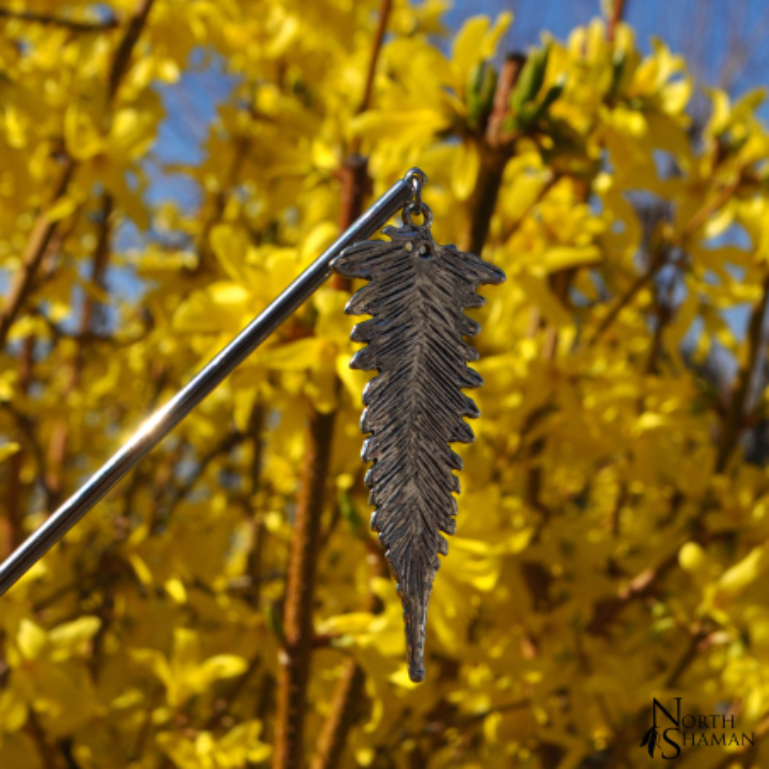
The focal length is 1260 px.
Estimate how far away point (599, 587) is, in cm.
24.9
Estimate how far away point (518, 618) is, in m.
0.245
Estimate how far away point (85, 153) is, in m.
0.229
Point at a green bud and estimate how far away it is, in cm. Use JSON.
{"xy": [529, 79], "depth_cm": 18.1}
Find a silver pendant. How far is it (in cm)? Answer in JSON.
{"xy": [415, 395], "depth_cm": 14.7}
